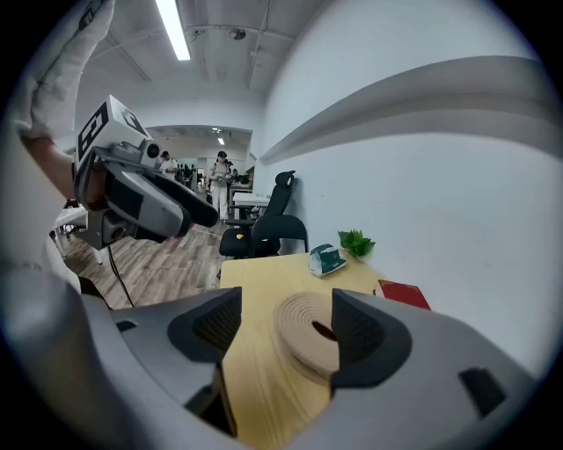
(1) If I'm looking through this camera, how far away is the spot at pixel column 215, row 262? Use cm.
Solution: 158.6cm
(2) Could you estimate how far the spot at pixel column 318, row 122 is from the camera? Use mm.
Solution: 754mm
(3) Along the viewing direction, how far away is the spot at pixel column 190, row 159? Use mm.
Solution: 3586mm
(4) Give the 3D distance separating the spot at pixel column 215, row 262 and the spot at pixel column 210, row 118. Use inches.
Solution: 115.7in
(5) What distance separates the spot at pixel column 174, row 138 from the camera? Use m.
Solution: 3.156m
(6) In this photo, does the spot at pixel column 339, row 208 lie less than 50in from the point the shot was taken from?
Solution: Yes
